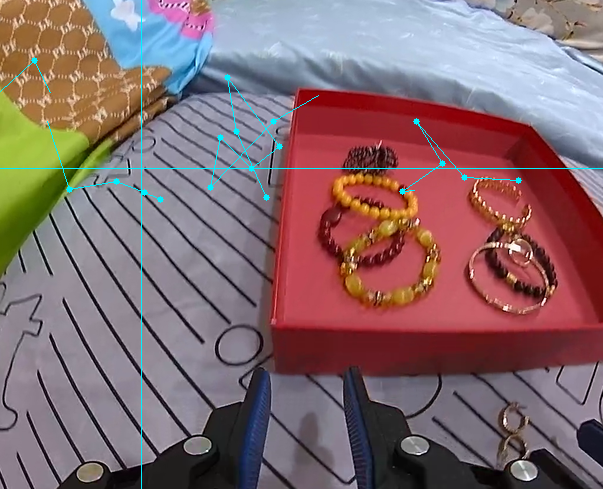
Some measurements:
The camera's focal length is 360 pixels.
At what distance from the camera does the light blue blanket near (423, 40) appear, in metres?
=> 0.534
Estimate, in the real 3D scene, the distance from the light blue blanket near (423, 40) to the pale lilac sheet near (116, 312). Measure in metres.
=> 0.611
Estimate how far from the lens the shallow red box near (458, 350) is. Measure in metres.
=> 0.152
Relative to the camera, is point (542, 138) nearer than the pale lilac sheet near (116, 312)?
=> Nope.
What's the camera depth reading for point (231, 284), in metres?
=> 0.214
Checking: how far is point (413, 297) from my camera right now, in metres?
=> 0.205
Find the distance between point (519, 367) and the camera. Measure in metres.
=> 0.170
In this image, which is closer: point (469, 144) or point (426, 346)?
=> point (426, 346)
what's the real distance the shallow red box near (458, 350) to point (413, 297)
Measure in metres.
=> 0.057
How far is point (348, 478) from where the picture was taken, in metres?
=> 0.140
